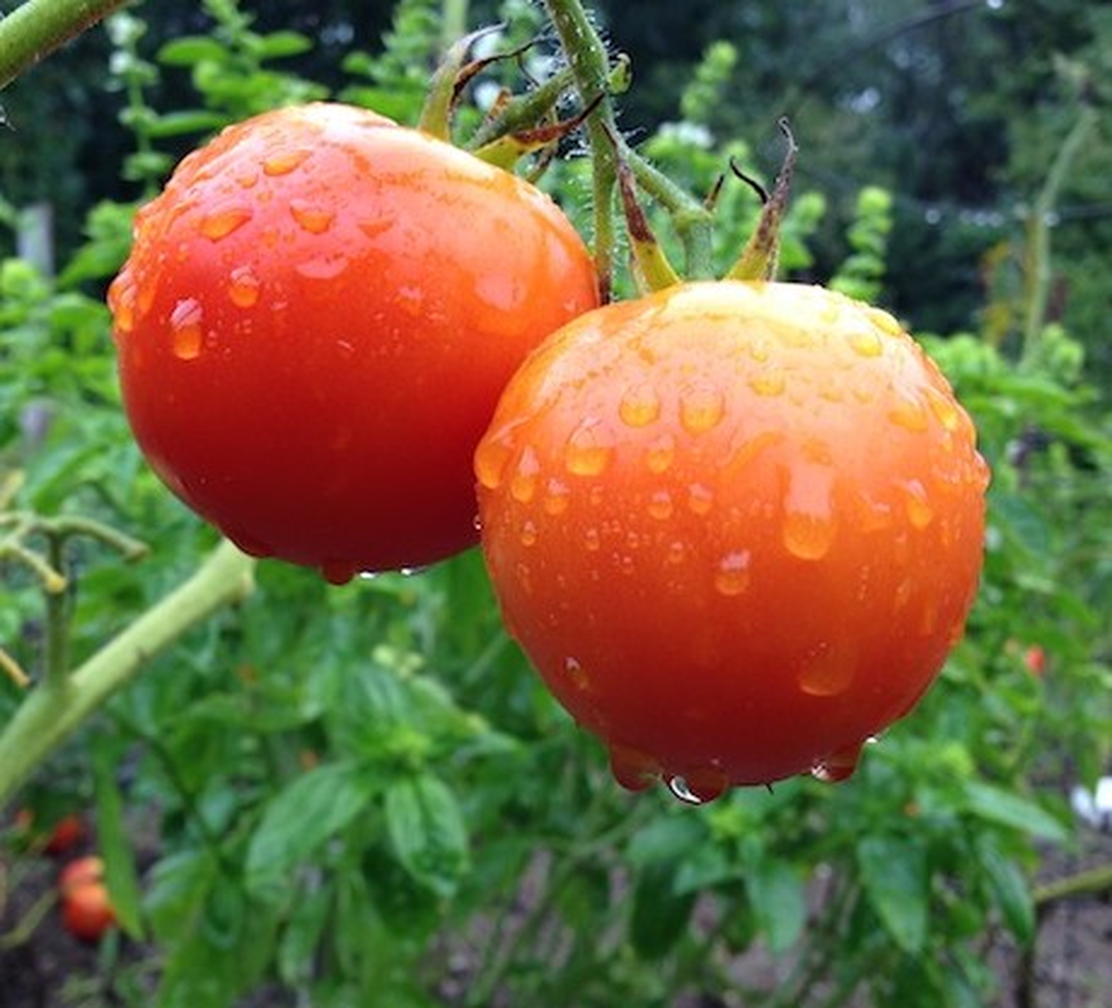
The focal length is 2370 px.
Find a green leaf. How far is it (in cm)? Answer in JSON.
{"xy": [117, 844], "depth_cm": 63.0}
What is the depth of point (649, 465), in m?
0.332
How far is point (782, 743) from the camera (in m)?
0.339
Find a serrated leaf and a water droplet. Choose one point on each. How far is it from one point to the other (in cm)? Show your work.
Serrated leaf: at (305, 820), depth: about 62.8 cm
Water droplet: at (808, 513), depth: about 33.0 cm
Gap across the image: about 13.1 cm
Depth gap = 62.8 - 33.0 = 29.8 cm
Total distance = sqrt(gap across the image^2 + depth gap^2) = sqrt(13.1^2 + 29.8^2) = 32.6 cm
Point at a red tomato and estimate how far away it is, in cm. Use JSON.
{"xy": [733, 530], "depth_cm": 33.0}
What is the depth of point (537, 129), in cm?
36.5
